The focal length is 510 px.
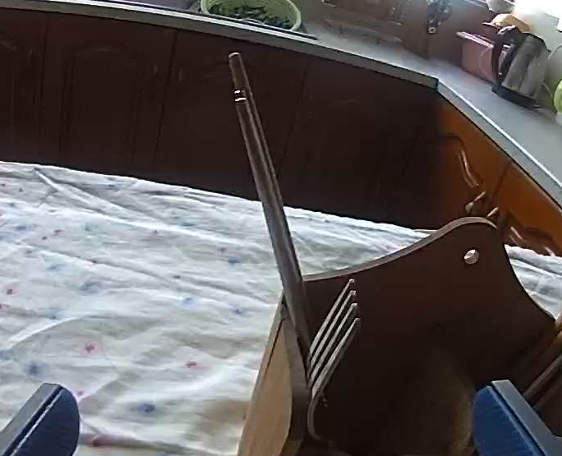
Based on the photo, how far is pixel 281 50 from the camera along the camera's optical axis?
124.8 centimetres

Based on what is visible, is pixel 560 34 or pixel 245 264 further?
pixel 560 34

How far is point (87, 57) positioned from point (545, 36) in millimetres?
1577

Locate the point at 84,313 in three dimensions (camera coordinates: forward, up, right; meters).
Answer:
(0.343, -0.061, -0.141)

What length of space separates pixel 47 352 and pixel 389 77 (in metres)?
1.190

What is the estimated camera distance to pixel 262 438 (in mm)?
195

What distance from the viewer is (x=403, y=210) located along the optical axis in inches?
54.96

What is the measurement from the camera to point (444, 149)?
123.0cm

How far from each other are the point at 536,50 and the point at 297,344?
4.916ft

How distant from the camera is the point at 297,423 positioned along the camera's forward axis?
0.517 feet

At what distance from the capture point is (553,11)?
5.218ft

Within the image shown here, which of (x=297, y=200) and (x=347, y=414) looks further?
(x=297, y=200)

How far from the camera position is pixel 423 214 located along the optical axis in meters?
1.281

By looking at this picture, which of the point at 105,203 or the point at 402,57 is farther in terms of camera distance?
the point at 402,57

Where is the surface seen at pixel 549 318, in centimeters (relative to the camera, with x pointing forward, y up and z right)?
(22.1, -4.3, 13.1)

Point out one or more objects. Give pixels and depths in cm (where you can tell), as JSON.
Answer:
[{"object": "fork", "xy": [333, 342]}, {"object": "floral tablecloth", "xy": [66, 313], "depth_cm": 33.8}]

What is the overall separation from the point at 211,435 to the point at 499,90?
1.428 meters

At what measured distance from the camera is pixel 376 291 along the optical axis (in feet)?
0.666
